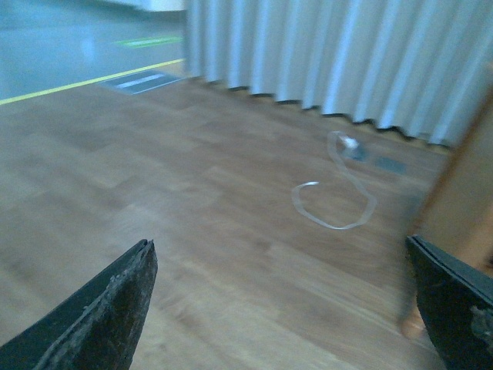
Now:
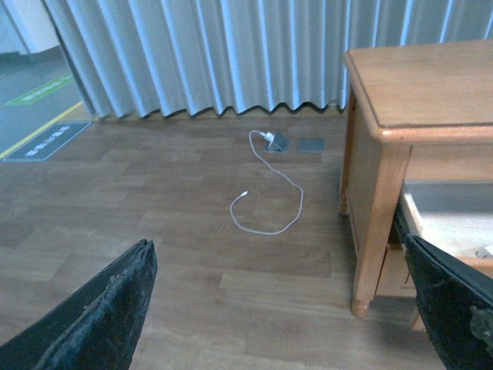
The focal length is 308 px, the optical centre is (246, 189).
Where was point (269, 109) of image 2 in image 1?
[356, 120]
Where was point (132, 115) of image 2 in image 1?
[221, 84]
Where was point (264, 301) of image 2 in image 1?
[308, 283]
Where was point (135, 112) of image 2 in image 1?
[225, 82]
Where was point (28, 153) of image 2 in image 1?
[121, 85]
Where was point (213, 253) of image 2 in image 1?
[268, 223]
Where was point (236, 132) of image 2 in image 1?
[316, 130]
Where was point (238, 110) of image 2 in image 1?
[324, 111]
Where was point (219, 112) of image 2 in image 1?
[305, 106]
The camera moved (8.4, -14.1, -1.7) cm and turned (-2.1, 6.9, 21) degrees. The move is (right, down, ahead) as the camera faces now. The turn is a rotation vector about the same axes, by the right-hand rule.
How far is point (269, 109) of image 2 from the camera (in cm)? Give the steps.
Same point in image 1: (356, 120)
Lens distortion: small
Without the rotation = (356, 120) rotated by (2.1, -6.9, -21) degrees = (284, 83)
Parallax in y = 83 - 109 = -26 px
Pixels from centre = 83 - 189 = -106 px
Depth = (focal length * move down - pixels from centre * move ahead) / parallax = (308 * (-14.1) - (-106) * (-1.7)) / (-26) = (-4342.8 - 180.2) / (-26) = -4523 / (-26) = 174.0 cm
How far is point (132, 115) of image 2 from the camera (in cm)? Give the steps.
Same point in image 1: (221, 84)
Lens distortion: small
Without the rotation = (221, 84) rotated by (2.1, -6.9, -21) degrees = (144, 92)
Parallax in y = 92 - 115 = -23 px
Pixels from centre = 92 - 189 = -97 px
Depth = (focal length * move down - pixels from centre * move ahead) / parallax = (308 * (-14.1) - (-97) * (-1.7)) / (-23) = (-4342.8 - 164.9) / (-23) = -4507.7 / (-23) = 196.0 cm
